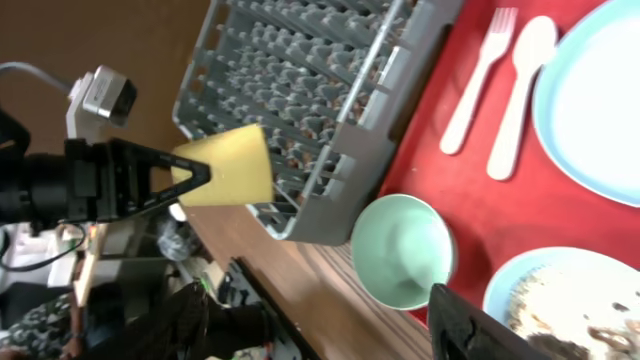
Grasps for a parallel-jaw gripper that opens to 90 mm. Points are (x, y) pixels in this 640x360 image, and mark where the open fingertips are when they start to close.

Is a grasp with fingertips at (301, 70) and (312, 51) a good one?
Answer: Yes

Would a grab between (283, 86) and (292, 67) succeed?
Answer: No

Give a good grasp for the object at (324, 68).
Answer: [[310, 71], [323, 42]]

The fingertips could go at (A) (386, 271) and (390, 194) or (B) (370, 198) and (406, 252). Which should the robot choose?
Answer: B

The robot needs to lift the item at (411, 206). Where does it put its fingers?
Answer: [[406, 188], [411, 256]]

